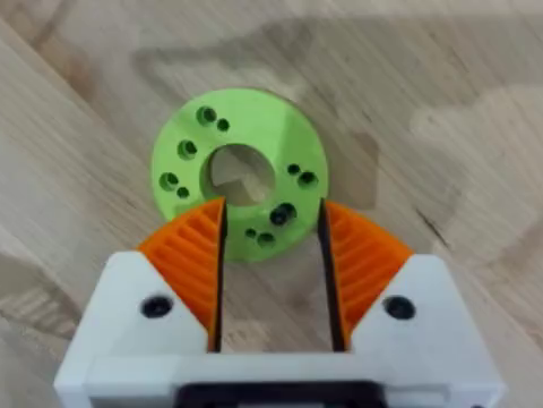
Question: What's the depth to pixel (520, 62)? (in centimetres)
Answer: 19.8 centimetres.

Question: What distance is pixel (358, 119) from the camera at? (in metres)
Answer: Looks like 0.211 metres.

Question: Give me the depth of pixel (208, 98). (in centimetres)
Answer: I'd estimate 19.2 centimetres.

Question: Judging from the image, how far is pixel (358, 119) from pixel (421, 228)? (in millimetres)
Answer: Estimated: 70 millimetres.

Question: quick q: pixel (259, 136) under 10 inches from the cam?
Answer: yes

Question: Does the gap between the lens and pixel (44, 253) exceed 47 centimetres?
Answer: no

